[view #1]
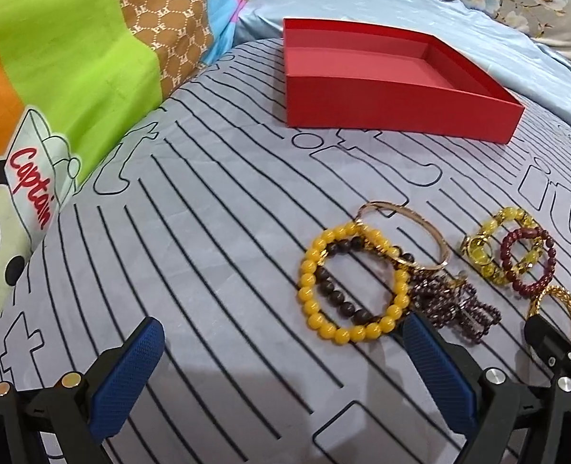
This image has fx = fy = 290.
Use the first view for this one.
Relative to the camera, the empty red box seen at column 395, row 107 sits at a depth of 221 millimetres.
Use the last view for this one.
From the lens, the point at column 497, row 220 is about 172 millimetres away.
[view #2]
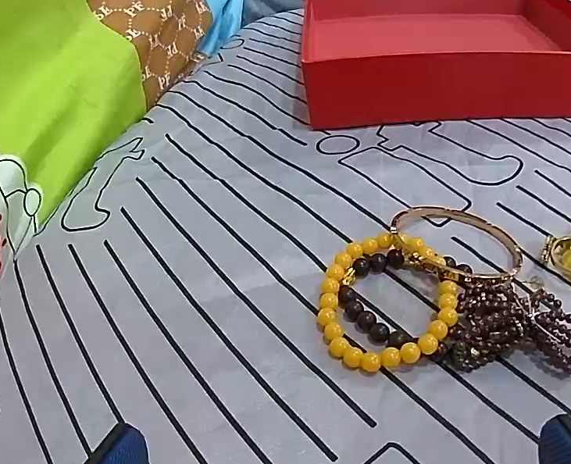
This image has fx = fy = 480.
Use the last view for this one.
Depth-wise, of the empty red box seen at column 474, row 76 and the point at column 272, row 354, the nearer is the point at column 272, row 354.
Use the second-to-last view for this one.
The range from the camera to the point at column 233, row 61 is 345 millimetres.
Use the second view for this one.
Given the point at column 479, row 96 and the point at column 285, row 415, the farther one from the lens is the point at column 479, row 96.
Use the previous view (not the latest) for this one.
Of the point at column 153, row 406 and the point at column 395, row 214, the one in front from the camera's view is the point at column 153, row 406.
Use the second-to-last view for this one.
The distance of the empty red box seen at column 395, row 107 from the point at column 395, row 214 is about 104 millimetres.
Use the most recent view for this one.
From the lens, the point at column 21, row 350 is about 208 millimetres away.
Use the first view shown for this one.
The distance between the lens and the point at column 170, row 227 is 174 millimetres.
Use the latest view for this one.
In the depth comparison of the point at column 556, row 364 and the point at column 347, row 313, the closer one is the point at column 556, row 364.
